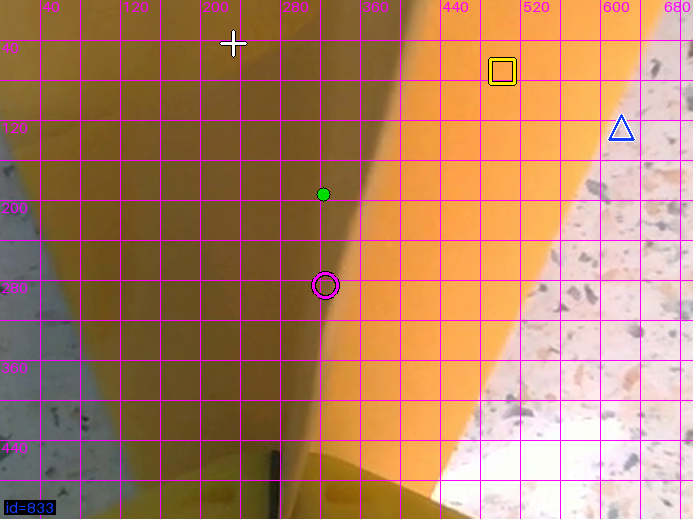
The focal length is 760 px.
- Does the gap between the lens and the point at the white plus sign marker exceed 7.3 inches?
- no
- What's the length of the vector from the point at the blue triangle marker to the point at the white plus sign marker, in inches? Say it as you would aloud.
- two inches
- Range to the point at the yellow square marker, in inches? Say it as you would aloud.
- four inches
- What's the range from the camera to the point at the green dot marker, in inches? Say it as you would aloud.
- four inches
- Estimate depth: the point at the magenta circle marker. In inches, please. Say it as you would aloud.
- four inches
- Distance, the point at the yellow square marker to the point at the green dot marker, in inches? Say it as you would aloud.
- one inch
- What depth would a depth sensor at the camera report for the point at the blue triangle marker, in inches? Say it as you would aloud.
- four inches
